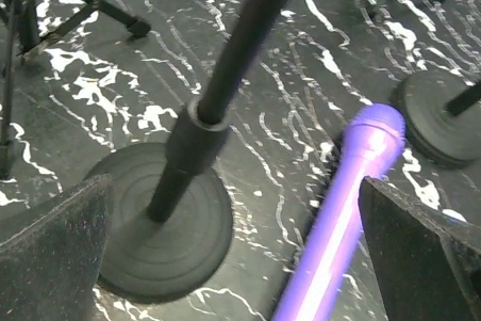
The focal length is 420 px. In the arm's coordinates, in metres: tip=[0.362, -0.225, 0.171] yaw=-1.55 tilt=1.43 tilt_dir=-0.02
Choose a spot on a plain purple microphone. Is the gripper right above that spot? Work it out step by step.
Plain purple microphone: at (374, 137)
Spot straight below the gripper: (168, 274)
Error right in the picture ≈ 0.147 m
Error up in the picture ≈ 0.112 m
Picture right, in the arm's axes = (cos(yaw), sin(yaw)) = (cos(-1.55), sin(-1.55)) = (0.021, -1.000)
Picture up, in the arm's axes = (-sin(yaw), cos(yaw)) = (1.000, 0.021)
Move = error right × picture right + error up × picture up = 0.147 × (0.021, -1.000) + 0.112 × (1.000, 0.021) = (0.115, -0.145) m
Target = tip + move = (0.362, -0.225) + (0.115, -0.145) = (0.477, -0.370) m
Distance to move = √(0.115² + (-0.145)²) = 0.185 m
Lined up (within 0.02 m)? 0.185 ≥ 0.02, so no
